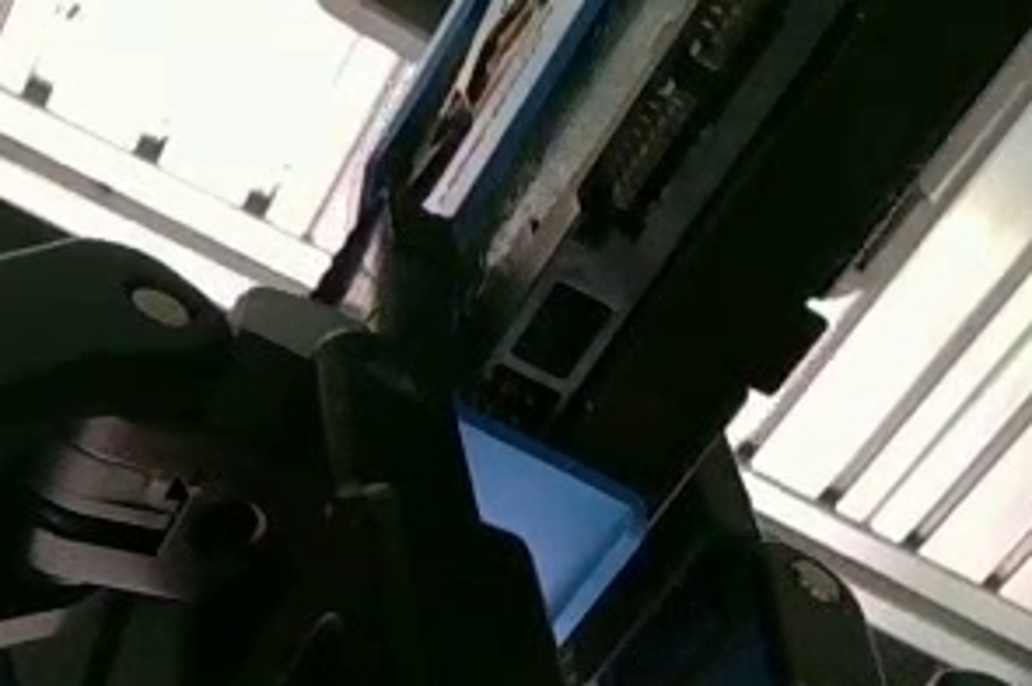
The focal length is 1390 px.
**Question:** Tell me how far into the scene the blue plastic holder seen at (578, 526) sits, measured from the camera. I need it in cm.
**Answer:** The camera is 13.4 cm from the blue plastic holder seen at (578, 526).

